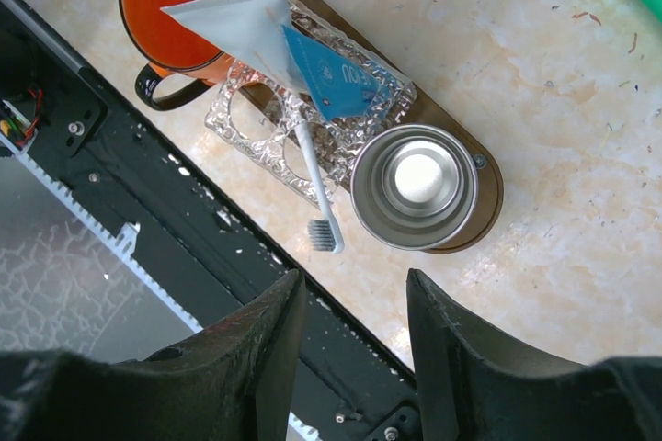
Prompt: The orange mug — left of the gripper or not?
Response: yep

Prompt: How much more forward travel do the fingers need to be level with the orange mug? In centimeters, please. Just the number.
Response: 17.7

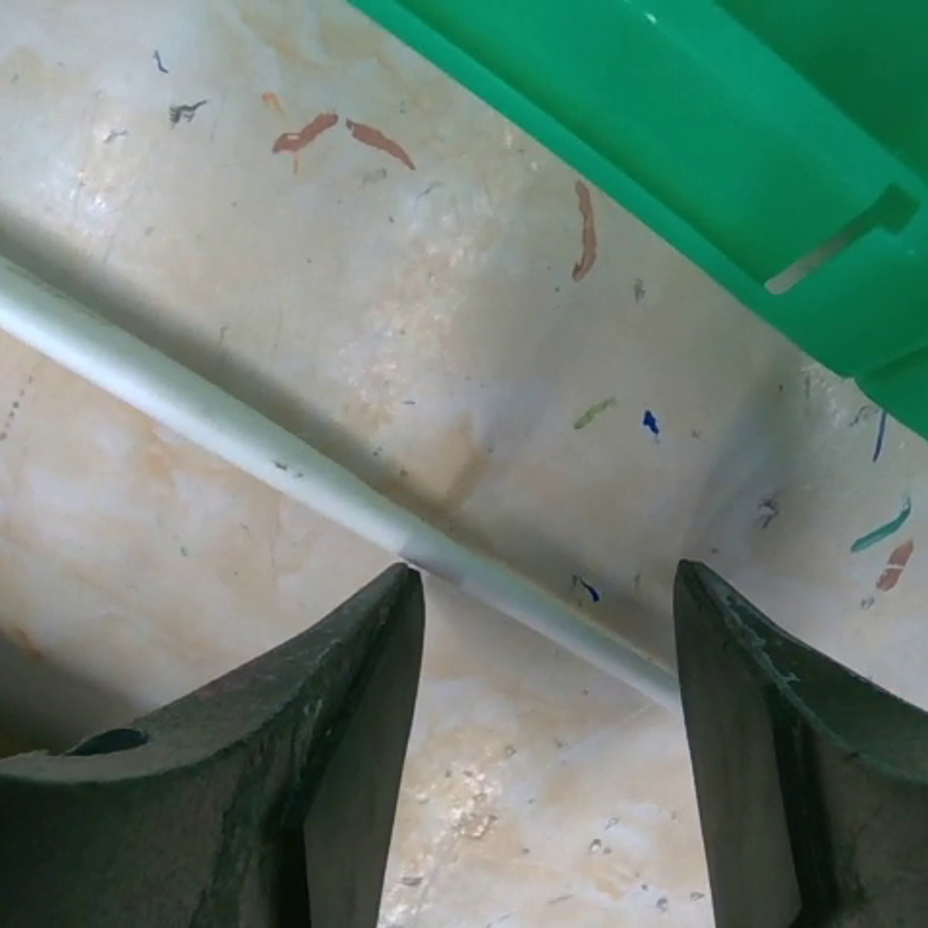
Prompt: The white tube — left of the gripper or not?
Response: yep

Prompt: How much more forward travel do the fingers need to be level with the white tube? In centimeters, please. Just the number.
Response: 2.9

